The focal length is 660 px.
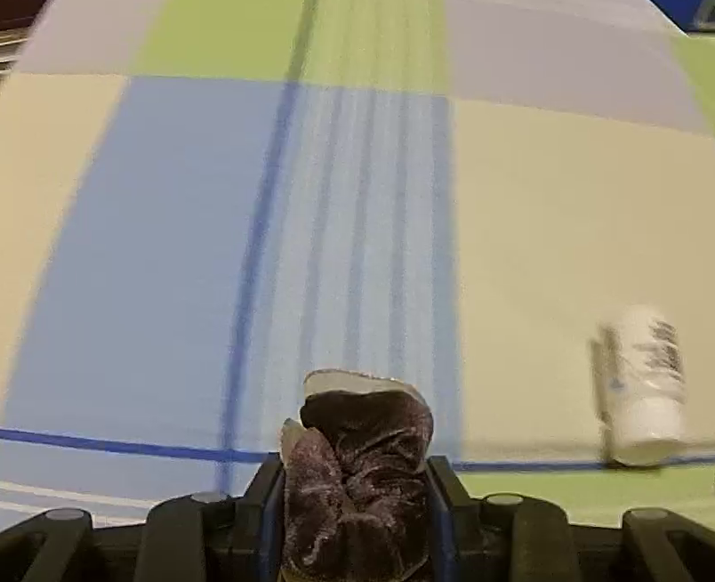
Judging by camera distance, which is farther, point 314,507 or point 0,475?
point 0,475

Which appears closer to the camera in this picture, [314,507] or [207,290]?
[314,507]

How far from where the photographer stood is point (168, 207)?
242 mm

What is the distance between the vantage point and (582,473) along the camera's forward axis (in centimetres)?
19.9

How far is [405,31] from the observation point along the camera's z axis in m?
0.322

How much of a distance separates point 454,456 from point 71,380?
12.4 cm

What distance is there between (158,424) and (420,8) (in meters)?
0.258

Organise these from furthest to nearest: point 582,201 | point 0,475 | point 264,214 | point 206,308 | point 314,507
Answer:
point 582,201
point 264,214
point 206,308
point 0,475
point 314,507

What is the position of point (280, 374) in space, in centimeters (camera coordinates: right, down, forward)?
(-2.4, 2.6, 20.9)

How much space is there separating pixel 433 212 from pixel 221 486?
0.130 meters

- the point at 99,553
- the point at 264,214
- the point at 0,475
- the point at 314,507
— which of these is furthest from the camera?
the point at 264,214

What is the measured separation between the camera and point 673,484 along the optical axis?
0.654ft

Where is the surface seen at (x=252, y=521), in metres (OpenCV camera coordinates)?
(-0.018, 0.039, 0.107)

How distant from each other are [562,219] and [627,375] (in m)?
0.085

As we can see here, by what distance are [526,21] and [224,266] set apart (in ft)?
0.757

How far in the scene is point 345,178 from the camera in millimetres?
259

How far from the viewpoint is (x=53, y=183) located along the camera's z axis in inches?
9.57

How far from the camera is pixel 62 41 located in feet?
0.968

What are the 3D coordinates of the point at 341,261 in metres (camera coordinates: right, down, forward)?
(-0.006, -0.011, 0.236)

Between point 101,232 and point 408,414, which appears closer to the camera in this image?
point 408,414

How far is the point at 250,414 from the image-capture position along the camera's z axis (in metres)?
0.200

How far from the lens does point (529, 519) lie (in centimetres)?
9.7

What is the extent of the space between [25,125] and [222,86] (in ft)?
0.296
